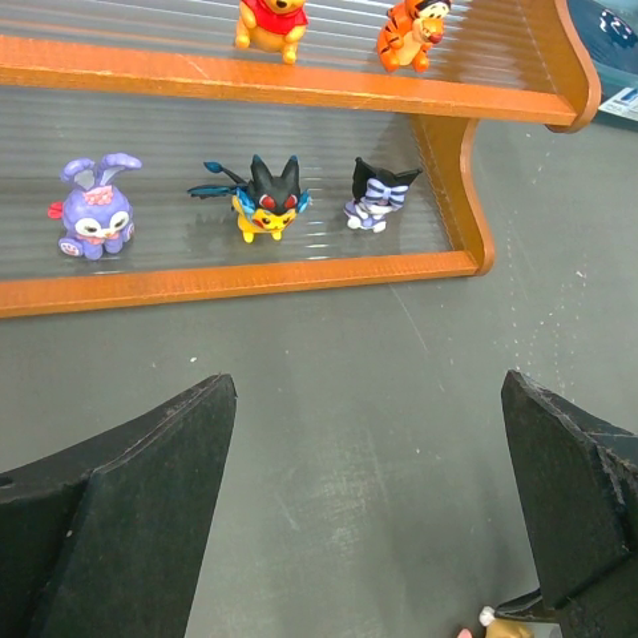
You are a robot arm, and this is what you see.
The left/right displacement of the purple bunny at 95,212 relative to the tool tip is 149 mm to the left.
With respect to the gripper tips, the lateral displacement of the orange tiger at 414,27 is 22 mm to the right.
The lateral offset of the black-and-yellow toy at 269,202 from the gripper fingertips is 61 mm to the left.
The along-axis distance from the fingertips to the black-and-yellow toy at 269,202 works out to 179 mm.
